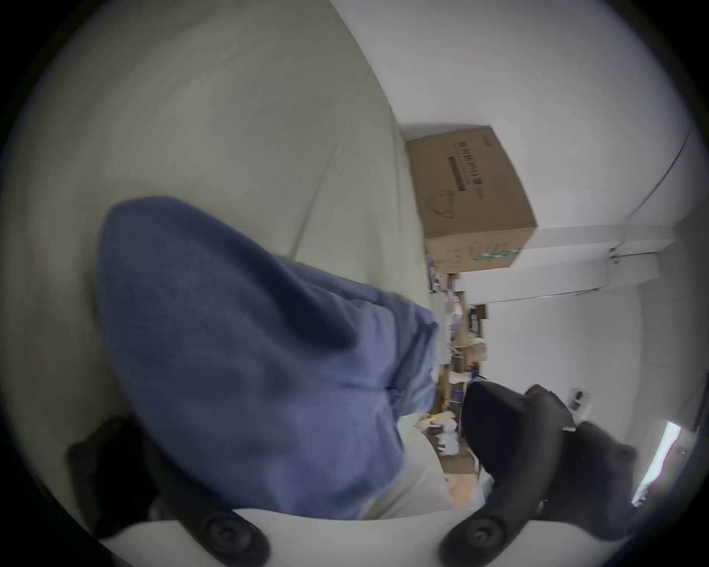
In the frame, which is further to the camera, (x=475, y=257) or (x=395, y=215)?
(x=475, y=257)

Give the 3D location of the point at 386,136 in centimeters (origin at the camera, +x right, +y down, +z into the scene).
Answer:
(8.1, -37.7, 44.2)

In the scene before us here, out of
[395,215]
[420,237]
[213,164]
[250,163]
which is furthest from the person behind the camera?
[420,237]

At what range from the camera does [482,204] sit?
75.3 cm

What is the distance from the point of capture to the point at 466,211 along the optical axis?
0.782m

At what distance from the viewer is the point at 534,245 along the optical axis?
70.83 inches

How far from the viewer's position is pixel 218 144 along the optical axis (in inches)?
2.93

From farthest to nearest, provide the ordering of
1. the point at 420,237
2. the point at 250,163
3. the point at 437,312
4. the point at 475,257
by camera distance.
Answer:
the point at 475,257
the point at 437,312
the point at 420,237
the point at 250,163

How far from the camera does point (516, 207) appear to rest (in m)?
0.679

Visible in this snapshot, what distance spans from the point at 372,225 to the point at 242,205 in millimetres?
189

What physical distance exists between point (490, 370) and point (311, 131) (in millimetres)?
3589

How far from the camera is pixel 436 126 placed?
0.832 meters

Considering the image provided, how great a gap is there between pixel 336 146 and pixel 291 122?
2.93 inches

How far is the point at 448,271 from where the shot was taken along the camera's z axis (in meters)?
1.201

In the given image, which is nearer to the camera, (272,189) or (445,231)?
(272,189)

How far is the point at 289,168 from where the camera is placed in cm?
12.6

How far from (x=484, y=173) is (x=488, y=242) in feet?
1.097

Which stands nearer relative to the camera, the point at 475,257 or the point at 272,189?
the point at 272,189

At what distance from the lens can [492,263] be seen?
1.022 metres

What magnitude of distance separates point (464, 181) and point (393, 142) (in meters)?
0.485

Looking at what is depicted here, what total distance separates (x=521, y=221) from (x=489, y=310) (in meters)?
2.693

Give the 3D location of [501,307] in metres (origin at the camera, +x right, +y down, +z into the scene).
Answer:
(2.288, 0.363, 2.757)

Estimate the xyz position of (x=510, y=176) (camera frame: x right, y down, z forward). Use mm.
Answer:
(721, -501, 708)
